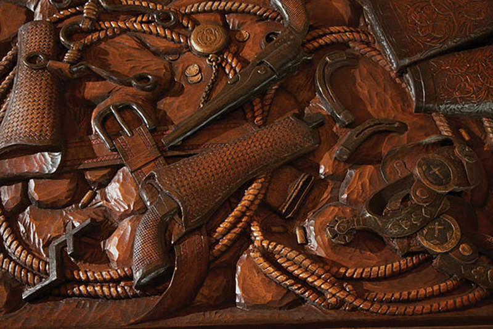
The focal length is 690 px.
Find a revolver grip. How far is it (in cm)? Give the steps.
Position in the image: (151, 250)
Edge pixels: (149, 284), (153, 207)
Size in the image = √((153 − 149)² + (284 − 207)²) = 77 px
True size ≈ 11.1 cm
Distance from the camera = focal length × true size / size in the image = 690 × 11.1 / 77 = 99.5 cm
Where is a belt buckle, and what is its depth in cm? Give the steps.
Position in the image: (119, 120)
Edge pixels: (93, 128), (146, 113)
Size in the image = √((146 − 93)² + (128 − 113)²) = 55 px
True size ≈ 8.6 cm
Distance from the camera = focal length × true size / size in the image = 690 × 8.6 / 55 = 107.9 cm
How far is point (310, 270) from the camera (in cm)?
99.9
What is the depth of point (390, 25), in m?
1.138
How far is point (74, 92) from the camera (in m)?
1.131
